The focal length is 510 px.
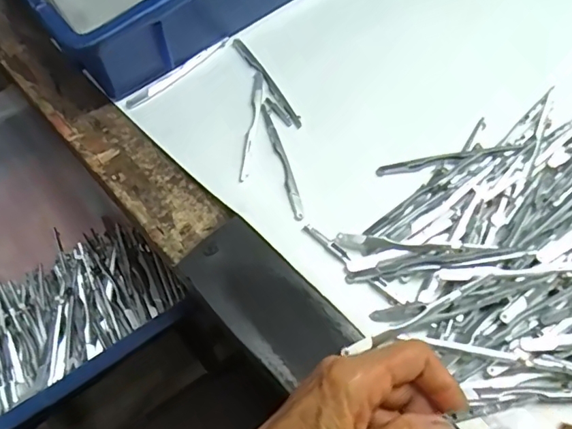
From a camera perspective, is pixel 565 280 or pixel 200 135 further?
pixel 200 135

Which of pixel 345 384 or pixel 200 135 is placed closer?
pixel 345 384

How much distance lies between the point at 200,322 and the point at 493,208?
0.247 meters

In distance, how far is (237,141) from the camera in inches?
14.87

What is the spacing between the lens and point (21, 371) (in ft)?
1.428

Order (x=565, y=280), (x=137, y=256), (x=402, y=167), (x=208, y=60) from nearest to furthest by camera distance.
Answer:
(x=565, y=280), (x=402, y=167), (x=208, y=60), (x=137, y=256)

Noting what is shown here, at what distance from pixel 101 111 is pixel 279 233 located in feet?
0.587

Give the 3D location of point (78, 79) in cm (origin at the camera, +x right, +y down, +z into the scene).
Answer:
(-16.8, -11.0, 41.1)

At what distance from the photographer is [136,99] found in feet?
1.314

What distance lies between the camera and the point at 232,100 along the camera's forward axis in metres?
0.399

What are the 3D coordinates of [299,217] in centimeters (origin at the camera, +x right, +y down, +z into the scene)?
(0.9, 0.2, 34.7)

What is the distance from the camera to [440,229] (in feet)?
1.117

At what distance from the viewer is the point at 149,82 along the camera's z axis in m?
0.405

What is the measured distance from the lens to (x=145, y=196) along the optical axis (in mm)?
360

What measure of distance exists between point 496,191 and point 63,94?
13.27 inches

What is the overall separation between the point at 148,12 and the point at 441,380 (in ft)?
0.954

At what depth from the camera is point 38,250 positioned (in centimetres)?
55.8

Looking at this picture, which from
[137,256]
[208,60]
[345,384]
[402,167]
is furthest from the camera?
[137,256]

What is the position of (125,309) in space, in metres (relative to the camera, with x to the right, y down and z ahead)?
(-0.148, 0.088, 0.469)

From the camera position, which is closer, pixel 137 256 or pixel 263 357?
pixel 263 357

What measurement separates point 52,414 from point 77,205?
9.81 inches

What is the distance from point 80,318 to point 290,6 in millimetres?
333

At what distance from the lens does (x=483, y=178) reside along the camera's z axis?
1.166 ft
